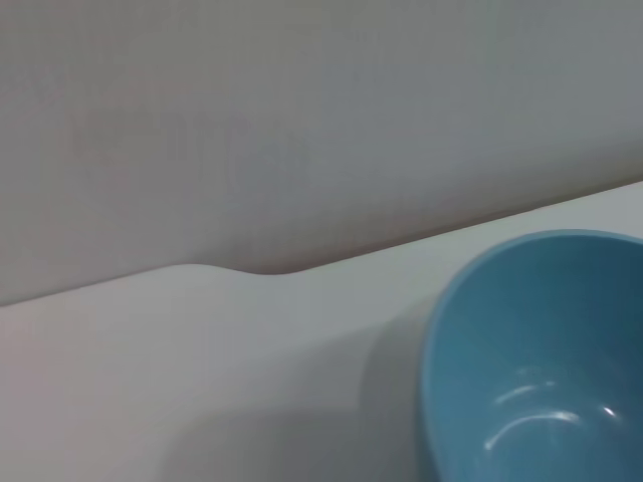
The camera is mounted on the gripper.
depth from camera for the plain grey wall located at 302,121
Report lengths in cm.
approximately 27.7 cm

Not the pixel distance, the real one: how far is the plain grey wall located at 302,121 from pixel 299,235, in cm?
approximately 7.7 cm

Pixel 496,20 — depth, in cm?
approximately 27.3 cm

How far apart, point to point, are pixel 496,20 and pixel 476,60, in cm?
approximately 2.0 cm

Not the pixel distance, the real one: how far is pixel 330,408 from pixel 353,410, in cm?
approximately 1.0 cm

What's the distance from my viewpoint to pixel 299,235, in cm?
approximately 33.5 cm

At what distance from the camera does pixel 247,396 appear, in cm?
approximately 26.9 cm

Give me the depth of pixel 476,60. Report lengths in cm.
approximately 28.7 cm

